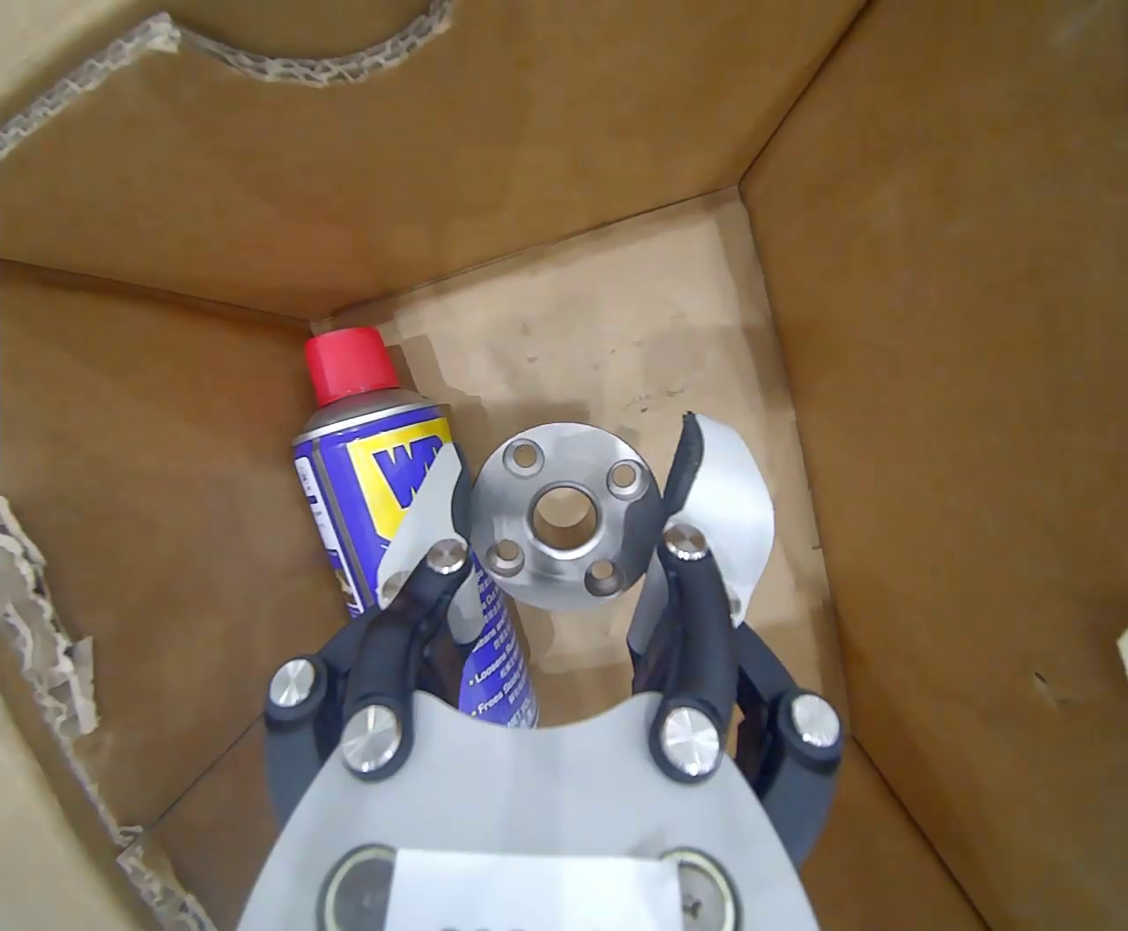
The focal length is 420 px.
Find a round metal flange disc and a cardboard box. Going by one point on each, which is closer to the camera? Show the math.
Round metal flange disc: pixel (582, 567), depth ≈ 11.7 cm
Cardboard box: pixel (229, 179), depth ≈ 9.4 cm
Depths: 9.4 < 11.7
Answer: cardboard box
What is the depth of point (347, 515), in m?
0.154
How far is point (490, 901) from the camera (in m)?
0.043
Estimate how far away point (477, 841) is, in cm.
4.9
